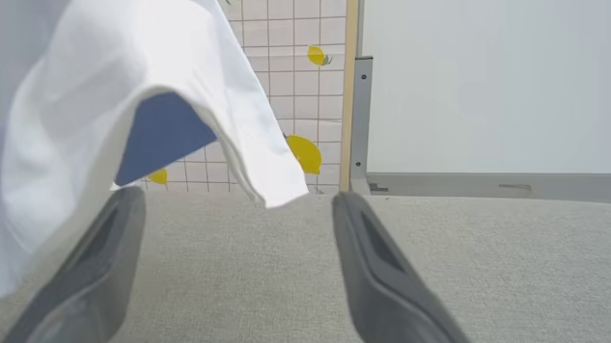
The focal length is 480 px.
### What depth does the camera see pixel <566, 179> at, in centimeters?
125.9cm

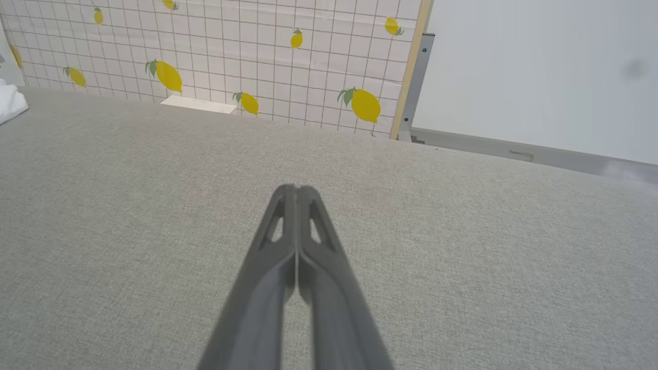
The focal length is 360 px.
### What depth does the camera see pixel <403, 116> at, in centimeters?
110.1cm

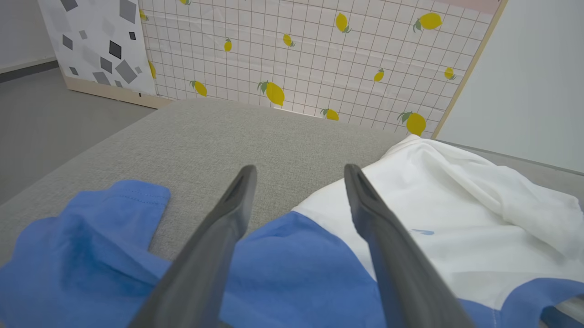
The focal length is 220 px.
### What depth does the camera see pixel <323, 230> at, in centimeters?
18.3cm

